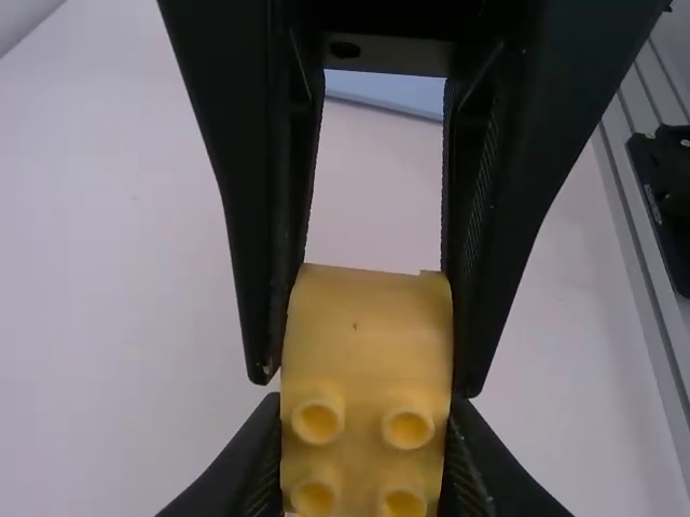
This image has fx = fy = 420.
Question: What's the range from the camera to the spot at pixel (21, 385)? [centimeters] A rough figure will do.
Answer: 27 centimeters

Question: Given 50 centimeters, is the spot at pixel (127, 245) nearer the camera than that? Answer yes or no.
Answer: Yes

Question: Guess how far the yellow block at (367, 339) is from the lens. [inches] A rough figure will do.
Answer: 3 inches

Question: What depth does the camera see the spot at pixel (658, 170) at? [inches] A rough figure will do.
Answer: 16 inches

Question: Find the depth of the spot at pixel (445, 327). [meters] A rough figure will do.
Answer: 0.08 meters

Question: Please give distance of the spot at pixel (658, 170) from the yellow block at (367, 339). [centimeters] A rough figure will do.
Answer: 46 centimeters

